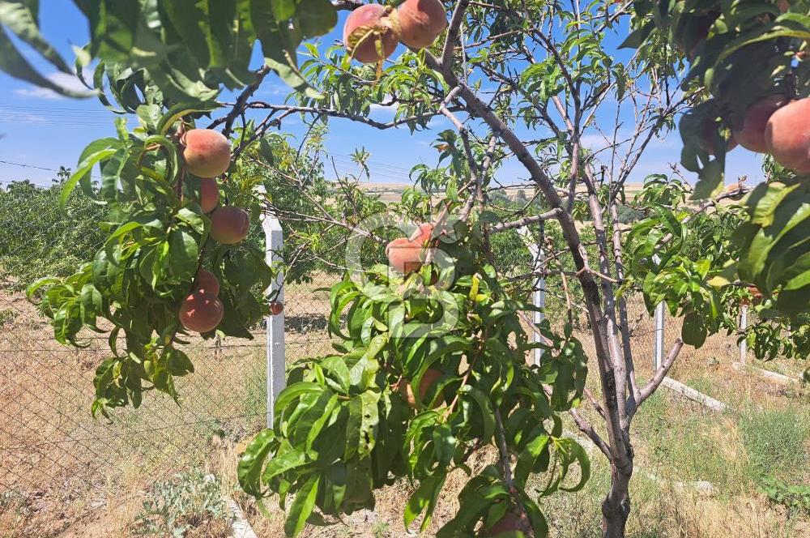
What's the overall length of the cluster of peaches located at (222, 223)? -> 337 millimetres.
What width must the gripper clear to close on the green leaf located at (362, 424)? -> 37 millimetres.
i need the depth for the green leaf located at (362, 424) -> 886 millimetres.
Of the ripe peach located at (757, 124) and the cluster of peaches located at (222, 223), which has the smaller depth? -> The ripe peach.
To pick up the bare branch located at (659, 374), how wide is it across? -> 29 millimetres.
